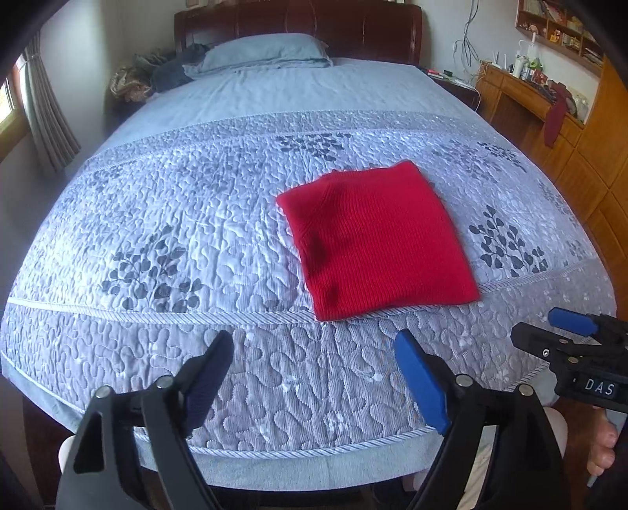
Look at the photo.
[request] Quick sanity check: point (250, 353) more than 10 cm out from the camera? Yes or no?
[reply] yes
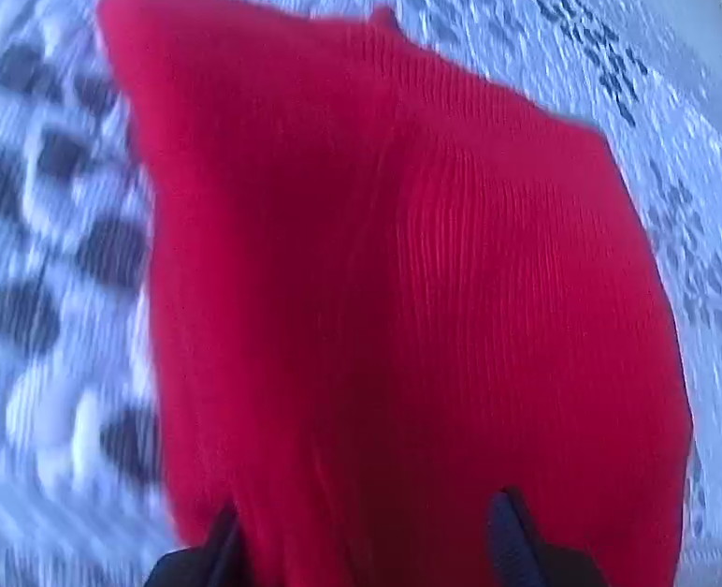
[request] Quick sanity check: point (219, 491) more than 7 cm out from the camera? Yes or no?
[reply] yes
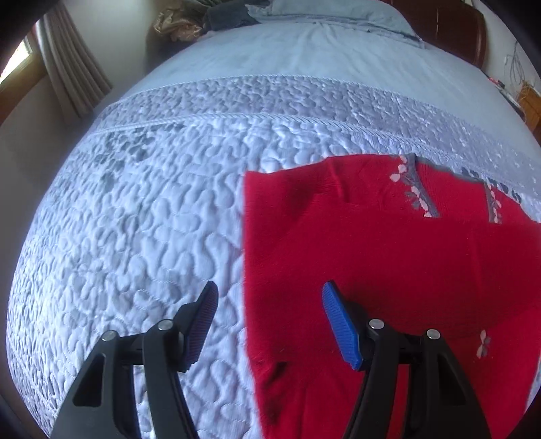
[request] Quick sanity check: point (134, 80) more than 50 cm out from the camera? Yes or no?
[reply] yes
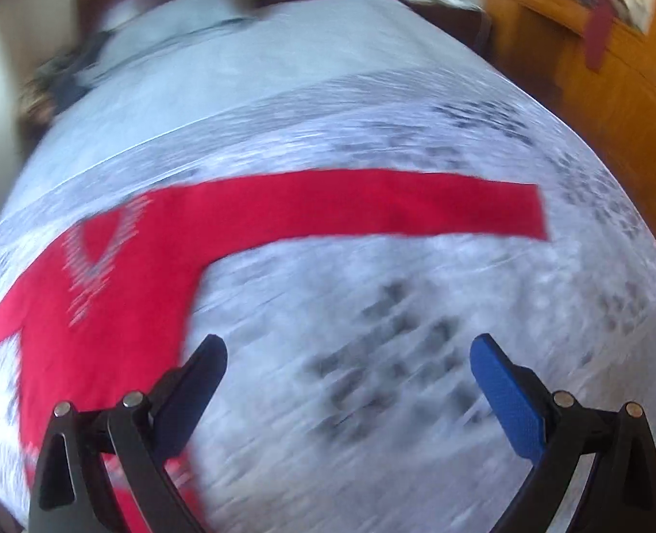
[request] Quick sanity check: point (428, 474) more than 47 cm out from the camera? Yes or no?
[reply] no
